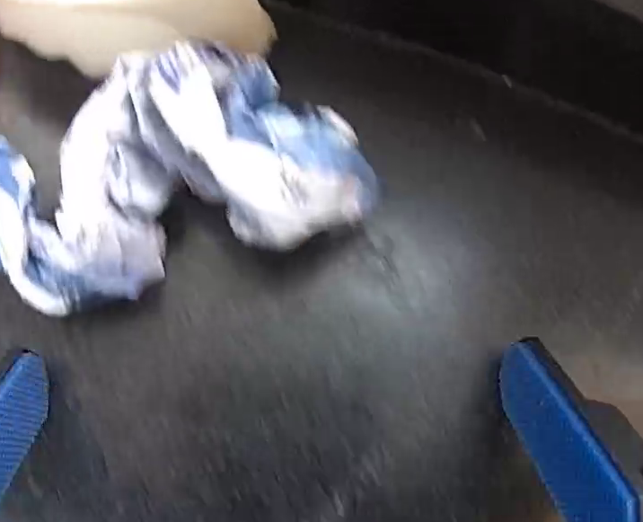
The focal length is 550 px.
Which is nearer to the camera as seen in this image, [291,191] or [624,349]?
[291,191]

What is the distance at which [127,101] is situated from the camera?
0.102 meters

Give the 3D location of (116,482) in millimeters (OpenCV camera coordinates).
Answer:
(-45, 51, 112)

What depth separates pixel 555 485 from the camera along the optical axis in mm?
92

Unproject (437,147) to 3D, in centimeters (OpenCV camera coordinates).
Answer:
(3.1, -2.9, 14.1)

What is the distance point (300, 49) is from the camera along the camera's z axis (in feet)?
0.479

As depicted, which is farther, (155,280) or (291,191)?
(155,280)

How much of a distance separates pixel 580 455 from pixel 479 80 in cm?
10.7

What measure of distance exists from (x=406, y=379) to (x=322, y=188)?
50 millimetres

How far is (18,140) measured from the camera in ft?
0.434

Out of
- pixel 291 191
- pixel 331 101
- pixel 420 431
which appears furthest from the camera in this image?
pixel 331 101

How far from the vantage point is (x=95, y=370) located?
119 mm

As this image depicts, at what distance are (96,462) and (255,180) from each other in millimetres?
74

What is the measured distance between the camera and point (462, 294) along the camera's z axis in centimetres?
13.1

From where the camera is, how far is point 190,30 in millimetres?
112

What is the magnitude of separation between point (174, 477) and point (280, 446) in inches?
0.97

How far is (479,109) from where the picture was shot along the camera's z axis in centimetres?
14.6

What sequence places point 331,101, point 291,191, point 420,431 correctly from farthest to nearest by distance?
point 331,101 → point 420,431 → point 291,191

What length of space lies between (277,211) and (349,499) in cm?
6.6

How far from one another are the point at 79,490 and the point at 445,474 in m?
0.084

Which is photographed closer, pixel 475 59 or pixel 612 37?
pixel 612 37

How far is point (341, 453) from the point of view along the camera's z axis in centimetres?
11.9

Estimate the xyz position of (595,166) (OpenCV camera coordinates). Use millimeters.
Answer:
(80, -25, 144)
